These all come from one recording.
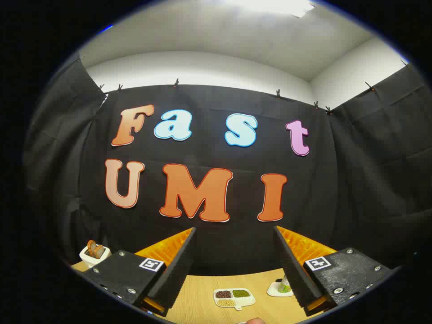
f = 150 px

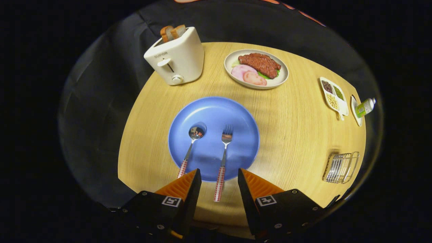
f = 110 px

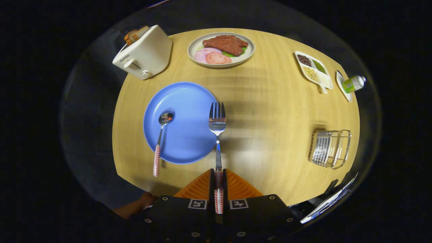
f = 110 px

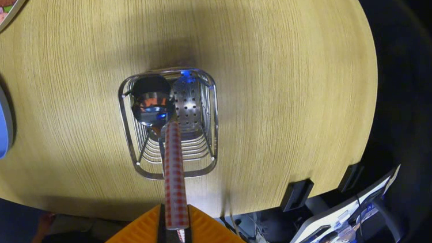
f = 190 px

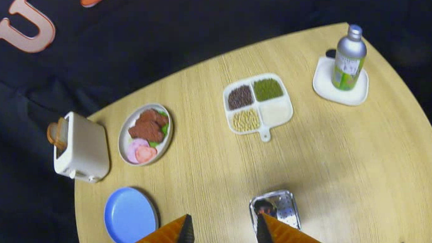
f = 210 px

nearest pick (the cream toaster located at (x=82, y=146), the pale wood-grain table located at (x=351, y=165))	the pale wood-grain table
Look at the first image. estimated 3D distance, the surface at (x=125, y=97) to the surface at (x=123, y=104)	0.076 m
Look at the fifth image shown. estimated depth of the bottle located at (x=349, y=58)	0.312 m
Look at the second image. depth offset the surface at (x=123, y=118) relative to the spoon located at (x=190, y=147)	0.222 m
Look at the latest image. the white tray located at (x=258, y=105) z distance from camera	0.476 m
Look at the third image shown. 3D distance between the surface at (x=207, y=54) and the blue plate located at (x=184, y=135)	0.265 m
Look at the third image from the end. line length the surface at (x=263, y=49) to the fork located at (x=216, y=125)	0.324 m
